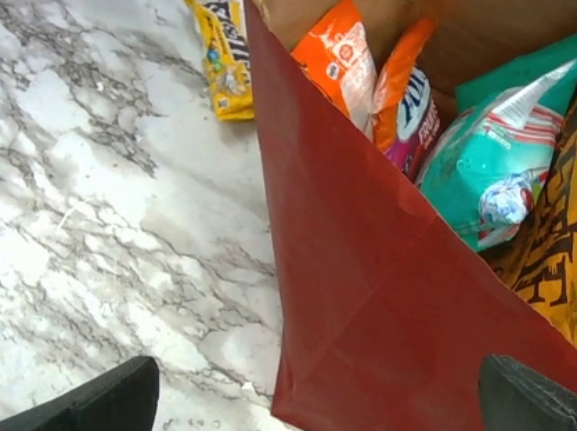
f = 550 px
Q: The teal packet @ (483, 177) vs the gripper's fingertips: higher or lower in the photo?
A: Higher.
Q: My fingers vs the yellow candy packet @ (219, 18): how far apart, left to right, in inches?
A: 3.7 inches left.
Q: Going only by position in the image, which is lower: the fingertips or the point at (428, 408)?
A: The point at (428, 408).
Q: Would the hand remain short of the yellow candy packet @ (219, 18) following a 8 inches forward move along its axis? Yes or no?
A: Yes.
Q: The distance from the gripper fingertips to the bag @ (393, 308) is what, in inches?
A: Approximately 4.6 inches.
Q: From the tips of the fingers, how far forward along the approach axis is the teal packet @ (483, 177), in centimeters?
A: Approximately 16.4 centimeters.
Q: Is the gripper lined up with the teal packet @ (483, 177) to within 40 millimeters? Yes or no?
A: No.
